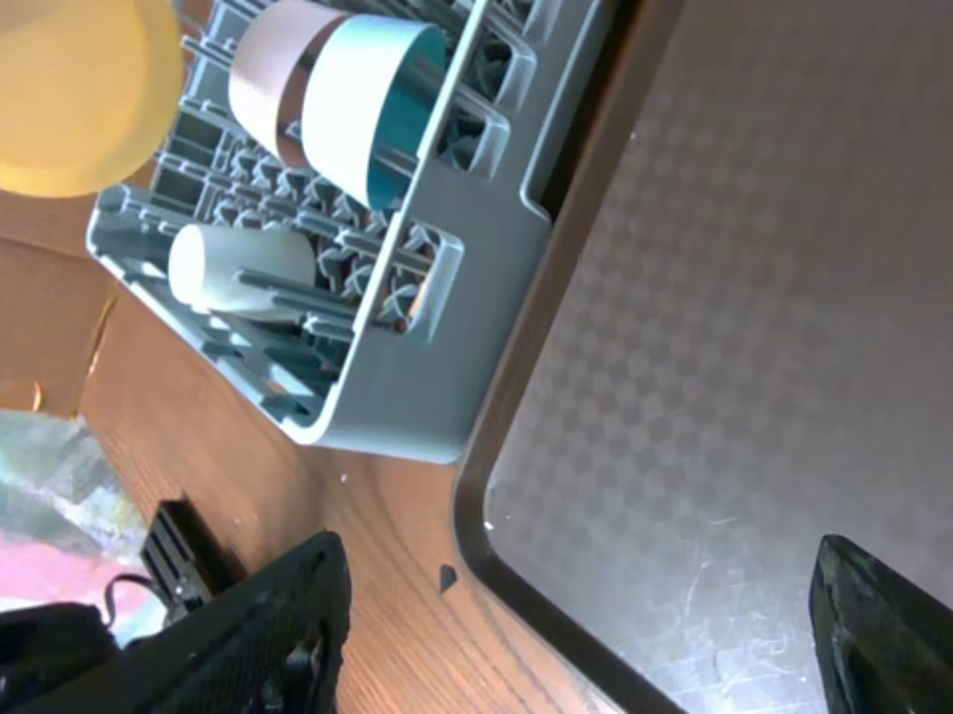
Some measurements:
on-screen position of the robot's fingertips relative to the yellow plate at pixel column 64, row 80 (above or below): Below
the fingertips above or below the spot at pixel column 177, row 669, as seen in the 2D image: Above
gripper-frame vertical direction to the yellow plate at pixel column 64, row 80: Up
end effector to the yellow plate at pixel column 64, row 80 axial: 0.322 m
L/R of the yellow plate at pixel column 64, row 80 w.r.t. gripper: Left
